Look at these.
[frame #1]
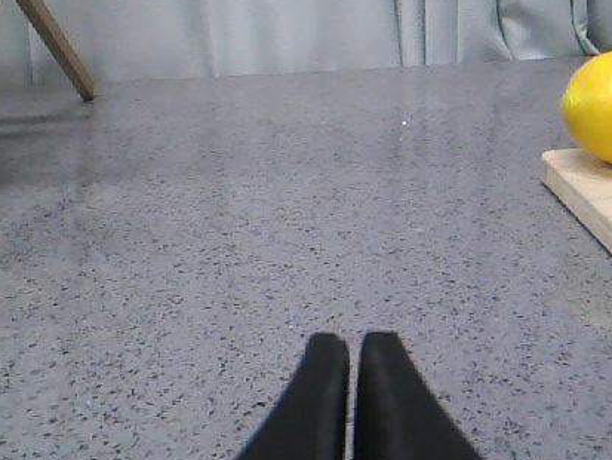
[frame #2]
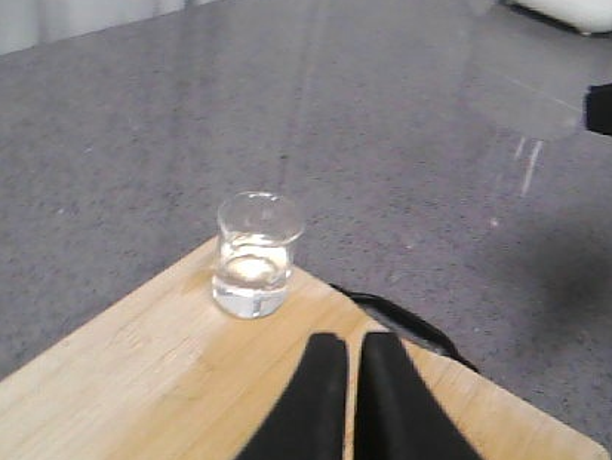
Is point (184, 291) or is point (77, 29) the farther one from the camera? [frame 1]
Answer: point (77, 29)
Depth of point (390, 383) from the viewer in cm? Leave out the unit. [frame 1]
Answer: 9.6
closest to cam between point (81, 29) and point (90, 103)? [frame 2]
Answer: point (90, 103)
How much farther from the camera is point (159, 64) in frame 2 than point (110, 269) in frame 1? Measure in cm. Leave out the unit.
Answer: 33.9
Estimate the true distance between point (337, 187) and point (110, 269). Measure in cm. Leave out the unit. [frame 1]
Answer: 14.8
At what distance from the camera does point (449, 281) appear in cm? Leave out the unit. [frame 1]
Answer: 33.8
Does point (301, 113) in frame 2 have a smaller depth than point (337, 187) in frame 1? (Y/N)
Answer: N.
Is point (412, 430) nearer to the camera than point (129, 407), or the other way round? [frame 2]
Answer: point (412, 430)
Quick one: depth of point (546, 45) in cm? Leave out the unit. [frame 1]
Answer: 74.2
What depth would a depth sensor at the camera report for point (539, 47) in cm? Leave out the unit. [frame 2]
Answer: 92.2
